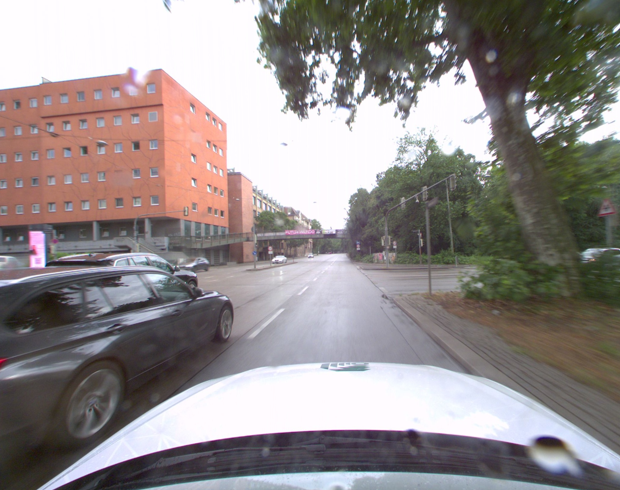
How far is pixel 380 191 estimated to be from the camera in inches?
2053

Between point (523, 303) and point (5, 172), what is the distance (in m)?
68.0

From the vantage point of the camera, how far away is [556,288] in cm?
576

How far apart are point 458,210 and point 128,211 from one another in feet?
156

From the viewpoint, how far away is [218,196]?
57.2 metres

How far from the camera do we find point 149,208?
44.2 m

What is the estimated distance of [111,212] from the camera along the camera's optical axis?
45695 millimetres

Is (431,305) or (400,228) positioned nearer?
(431,305)

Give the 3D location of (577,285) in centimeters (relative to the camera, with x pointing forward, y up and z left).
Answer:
(678, -101, -677)

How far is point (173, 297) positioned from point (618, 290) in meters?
9.43

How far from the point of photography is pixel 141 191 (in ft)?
146

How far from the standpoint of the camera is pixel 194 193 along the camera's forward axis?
50.3m

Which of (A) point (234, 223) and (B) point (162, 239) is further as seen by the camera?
(A) point (234, 223)

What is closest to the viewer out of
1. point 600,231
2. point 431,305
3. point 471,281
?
point 471,281

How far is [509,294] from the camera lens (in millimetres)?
6183

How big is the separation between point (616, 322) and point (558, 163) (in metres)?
5.27

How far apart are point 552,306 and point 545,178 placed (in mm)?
3549

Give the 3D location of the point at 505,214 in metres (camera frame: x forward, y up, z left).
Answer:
(8.57, 0.94, -6.09)

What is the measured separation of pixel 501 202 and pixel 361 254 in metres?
38.6

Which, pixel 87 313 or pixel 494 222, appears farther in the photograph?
pixel 494 222

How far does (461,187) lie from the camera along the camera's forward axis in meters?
39.6

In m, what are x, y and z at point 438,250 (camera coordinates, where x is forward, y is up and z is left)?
(42.87, -0.82, -19.66)

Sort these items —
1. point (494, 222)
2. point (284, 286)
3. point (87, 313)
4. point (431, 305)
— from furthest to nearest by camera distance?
1. point (284, 286)
2. point (494, 222)
3. point (431, 305)
4. point (87, 313)
